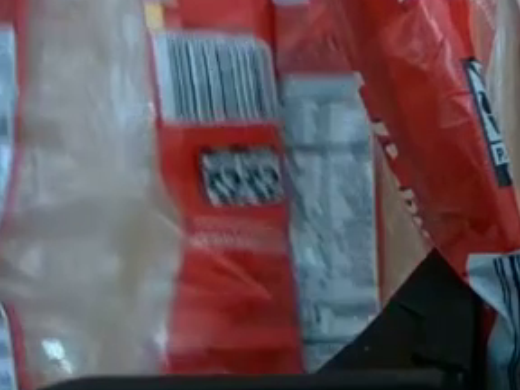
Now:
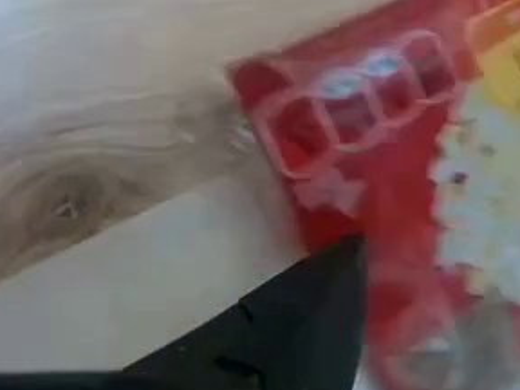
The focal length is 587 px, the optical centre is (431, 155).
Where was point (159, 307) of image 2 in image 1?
out of view
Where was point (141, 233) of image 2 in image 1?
out of view
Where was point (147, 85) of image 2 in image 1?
out of view
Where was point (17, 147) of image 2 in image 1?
out of view
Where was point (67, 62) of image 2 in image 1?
out of view
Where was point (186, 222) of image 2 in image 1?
out of view
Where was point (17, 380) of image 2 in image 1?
on the gripper
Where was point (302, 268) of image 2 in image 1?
on the gripper
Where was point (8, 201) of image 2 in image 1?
out of view
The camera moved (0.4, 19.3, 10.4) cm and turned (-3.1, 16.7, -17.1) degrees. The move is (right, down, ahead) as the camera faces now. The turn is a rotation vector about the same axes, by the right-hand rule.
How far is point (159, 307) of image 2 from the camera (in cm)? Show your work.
Same point in image 1: out of view, so can't triangulate
Depth ≈ 10.6 cm
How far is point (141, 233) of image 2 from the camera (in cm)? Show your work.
Same point in image 1: out of view, so can't triangulate
Depth ≈ 10.5 cm
